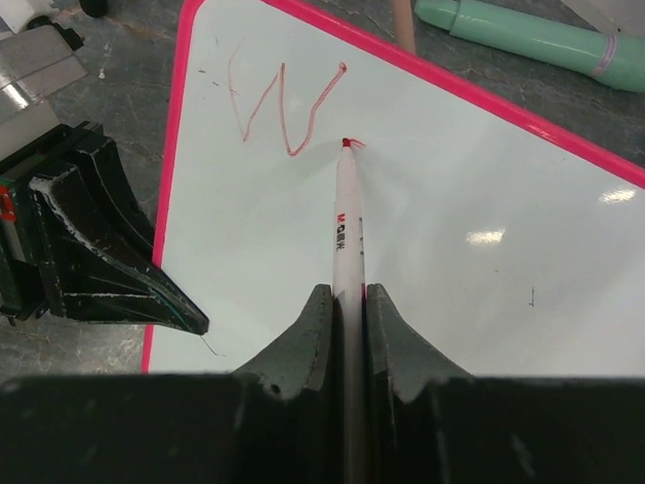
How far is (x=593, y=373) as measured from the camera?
0.693 feet

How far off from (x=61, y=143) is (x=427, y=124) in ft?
0.593

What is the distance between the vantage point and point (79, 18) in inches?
15.34

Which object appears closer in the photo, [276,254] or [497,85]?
[276,254]

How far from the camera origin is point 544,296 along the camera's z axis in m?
0.197

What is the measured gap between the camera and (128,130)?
0.382 m

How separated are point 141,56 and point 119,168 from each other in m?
0.183

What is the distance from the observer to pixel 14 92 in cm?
17.4

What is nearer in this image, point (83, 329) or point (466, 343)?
point (466, 343)

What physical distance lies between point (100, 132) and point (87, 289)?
0.295 feet

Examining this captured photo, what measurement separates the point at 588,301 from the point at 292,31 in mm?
170

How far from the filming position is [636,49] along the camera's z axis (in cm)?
36.2

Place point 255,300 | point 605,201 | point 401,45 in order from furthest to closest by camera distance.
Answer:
point 401,45
point 255,300
point 605,201

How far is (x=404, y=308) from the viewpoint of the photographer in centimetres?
22.7

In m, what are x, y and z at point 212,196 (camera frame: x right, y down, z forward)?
(-0.054, -0.022, 0.225)

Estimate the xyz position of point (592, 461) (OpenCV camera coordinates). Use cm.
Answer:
(1.8, 1.5, 2.8)

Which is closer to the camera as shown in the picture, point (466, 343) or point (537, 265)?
point (537, 265)

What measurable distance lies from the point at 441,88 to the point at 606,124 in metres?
0.330

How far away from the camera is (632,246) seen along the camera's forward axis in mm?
172

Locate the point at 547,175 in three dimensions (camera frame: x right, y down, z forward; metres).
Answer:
(0.088, -0.026, 0.167)

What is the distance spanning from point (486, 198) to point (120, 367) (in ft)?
1.026

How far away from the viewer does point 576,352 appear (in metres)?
0.208

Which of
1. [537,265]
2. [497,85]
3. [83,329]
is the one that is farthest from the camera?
[497,85]
